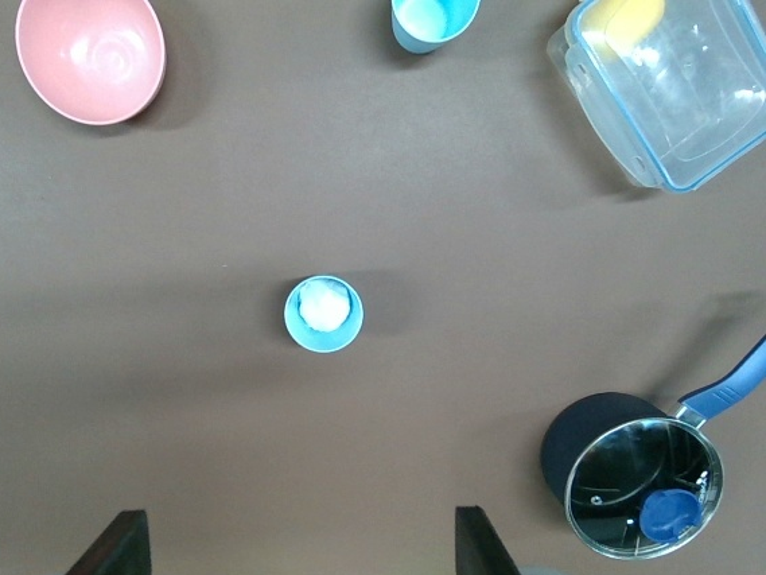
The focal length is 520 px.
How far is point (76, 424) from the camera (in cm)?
62.5
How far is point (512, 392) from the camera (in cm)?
62.1
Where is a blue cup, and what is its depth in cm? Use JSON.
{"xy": [423, 23], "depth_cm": 51.8}
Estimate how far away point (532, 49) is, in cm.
52.6
